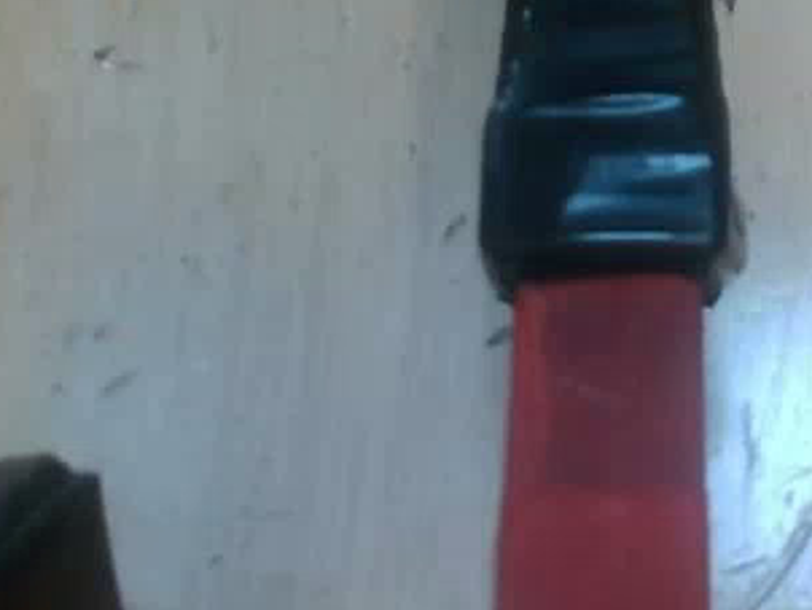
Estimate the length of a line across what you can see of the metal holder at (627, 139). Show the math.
Actual span ≈ 2.5 cm
Endpoints: (482, 139), (727, 139)
Span in the image = 727 − 482 = 245 px
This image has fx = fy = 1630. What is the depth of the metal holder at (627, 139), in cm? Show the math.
Distance from the camera = focal length × actual span ÷ span in the image = 1630 × 2.5 ÷ 245 = 16.6 cm
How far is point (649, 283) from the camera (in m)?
0.160
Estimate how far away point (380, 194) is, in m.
0.256
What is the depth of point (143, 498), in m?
0.247
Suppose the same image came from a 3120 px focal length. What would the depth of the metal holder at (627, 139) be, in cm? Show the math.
Distance from the camera = focal length × actual span ÷ span in the image = 3120 × 2.5 ÷ 245 = 31.8 cm
